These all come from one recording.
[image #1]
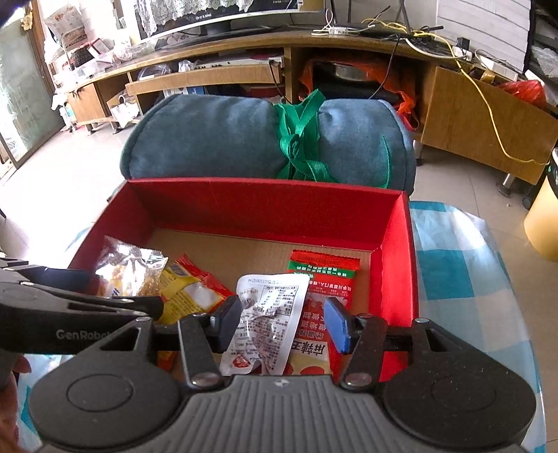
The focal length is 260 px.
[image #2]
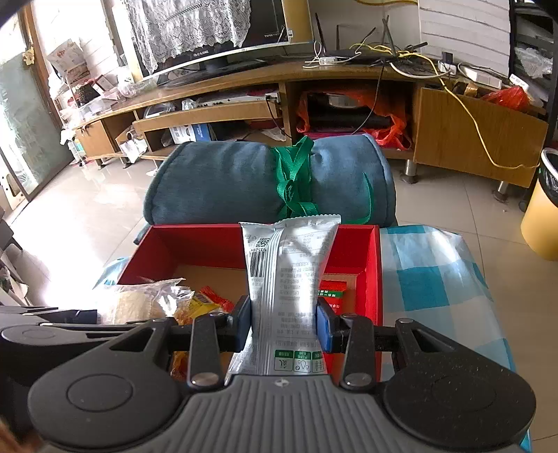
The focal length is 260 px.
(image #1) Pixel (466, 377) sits 0.05 metres from the camera.
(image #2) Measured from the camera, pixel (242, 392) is 0.05 metres away.
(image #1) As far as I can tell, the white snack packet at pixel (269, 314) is 0.18 metres from the camera.
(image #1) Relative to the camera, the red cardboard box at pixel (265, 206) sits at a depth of 0.23 metres.
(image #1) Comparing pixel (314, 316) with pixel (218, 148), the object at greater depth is pixel (218, 148).
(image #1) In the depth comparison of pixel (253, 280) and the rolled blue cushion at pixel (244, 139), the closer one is pixel (253, 280).
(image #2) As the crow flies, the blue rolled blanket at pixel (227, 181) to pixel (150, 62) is 1.06 metres.
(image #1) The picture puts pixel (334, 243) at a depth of 0.24 metres.
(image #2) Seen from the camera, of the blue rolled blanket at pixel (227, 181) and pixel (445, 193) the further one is pixel (445, 193).
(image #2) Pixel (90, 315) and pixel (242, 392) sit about 0.18 metres from each other.
